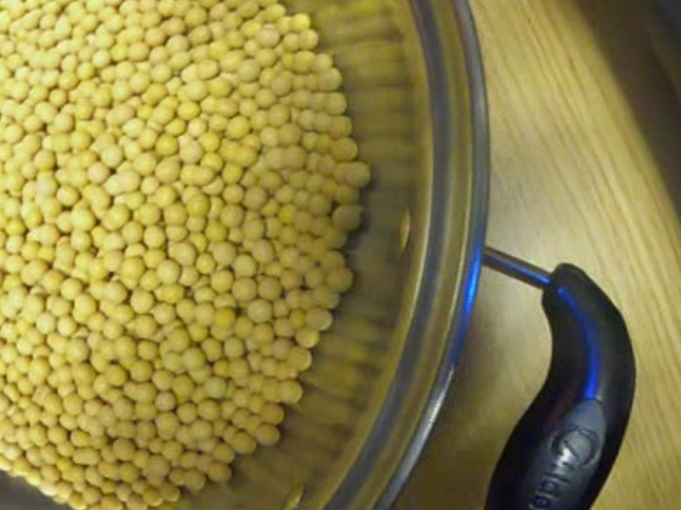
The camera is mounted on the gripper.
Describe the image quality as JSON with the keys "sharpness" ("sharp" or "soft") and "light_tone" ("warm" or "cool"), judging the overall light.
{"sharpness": "soft", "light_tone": "warm"}
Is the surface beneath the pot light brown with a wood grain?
Yes, it is.
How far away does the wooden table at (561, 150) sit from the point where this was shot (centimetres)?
14.5 centimeters
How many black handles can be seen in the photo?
One
